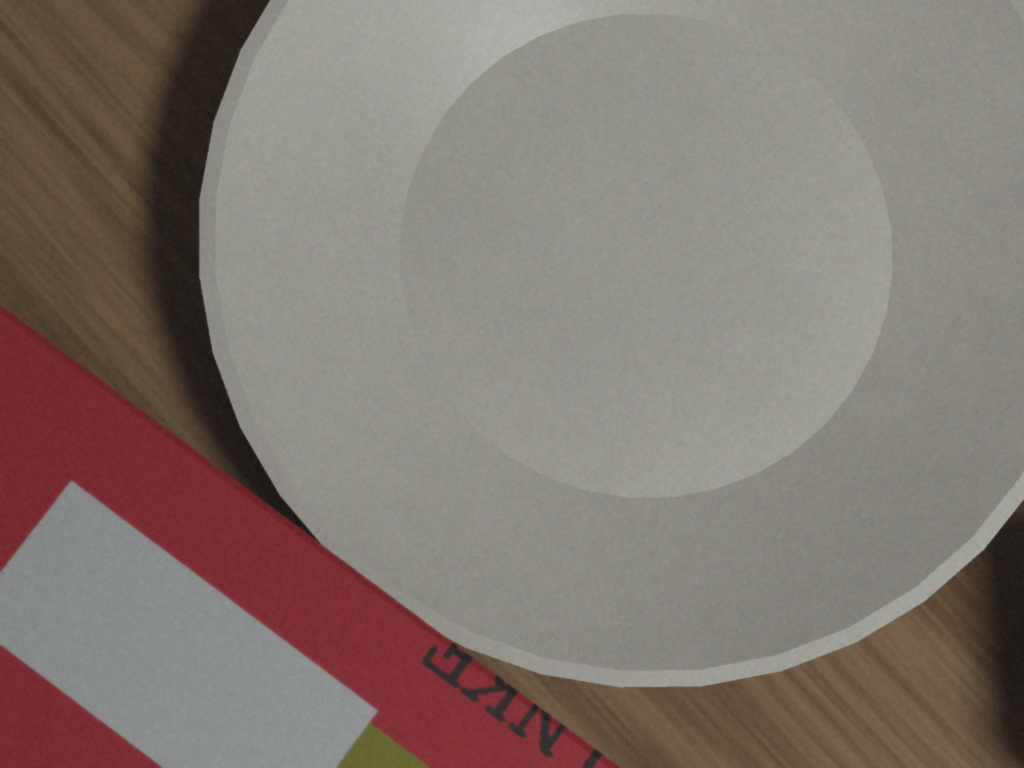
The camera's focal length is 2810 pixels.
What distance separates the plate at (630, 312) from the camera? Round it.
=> 54 cm.
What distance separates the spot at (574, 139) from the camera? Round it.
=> 54 cm.
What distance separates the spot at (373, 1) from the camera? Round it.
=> 54 cm.
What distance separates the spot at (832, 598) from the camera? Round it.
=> 52 cm.
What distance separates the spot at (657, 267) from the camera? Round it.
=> 54 cm.
